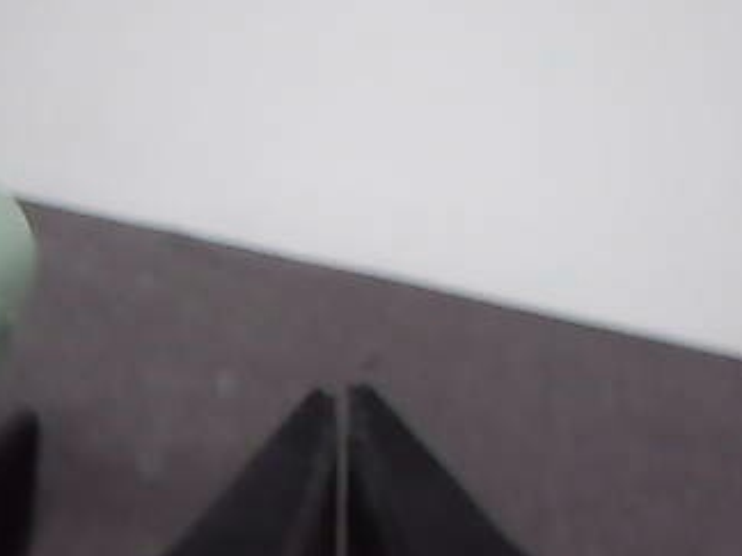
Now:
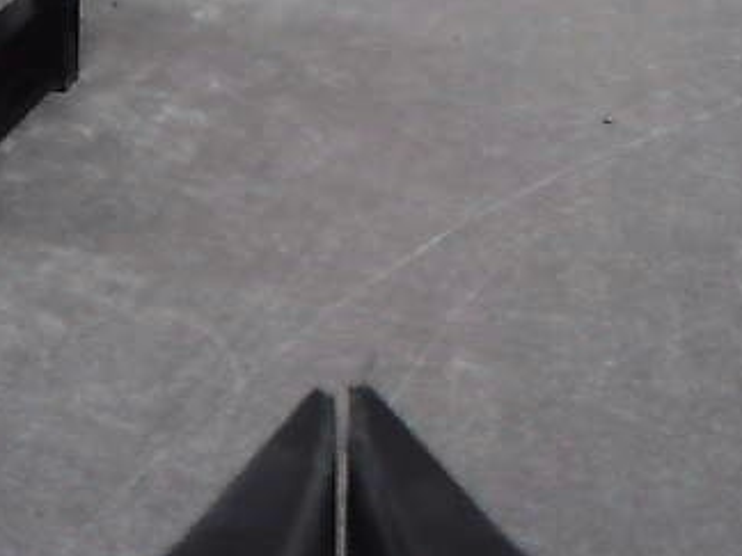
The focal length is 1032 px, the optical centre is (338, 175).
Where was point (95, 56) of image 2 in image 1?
[47, 527]
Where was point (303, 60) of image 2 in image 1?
hidden
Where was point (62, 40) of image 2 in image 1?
[17, 535]
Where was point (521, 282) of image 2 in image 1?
out of view
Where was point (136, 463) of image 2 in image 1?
out of view
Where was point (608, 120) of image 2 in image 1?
out of view
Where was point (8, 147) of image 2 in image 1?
out of view
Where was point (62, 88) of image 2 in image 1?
out of view
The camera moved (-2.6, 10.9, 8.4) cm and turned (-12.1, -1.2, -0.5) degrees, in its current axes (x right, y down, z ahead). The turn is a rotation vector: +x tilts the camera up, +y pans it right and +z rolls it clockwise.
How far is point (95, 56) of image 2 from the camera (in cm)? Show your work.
In image 1: (47, 527)
Lens distortion: small
Without the rotation = (47, 527) rotated by (12.1, 1.2, 0.5) degrees = (81, 293)
Parallax in y = 293 - 56 = 237 px
Pixels from centre = 293 - 175 = 118 px
Depth = (focal length × move down - pixels from centre × move ahead) / parallax = (1032 × 10.9 - 118 × 8.4) / 237 = (11248.8 - 991.2) / 237 = 10257.6 / 237 = 43.3 cm
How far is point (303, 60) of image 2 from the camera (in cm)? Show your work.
In image 1: hidden, so can't triangulate
Depth by eye ≈ 46.1 cm
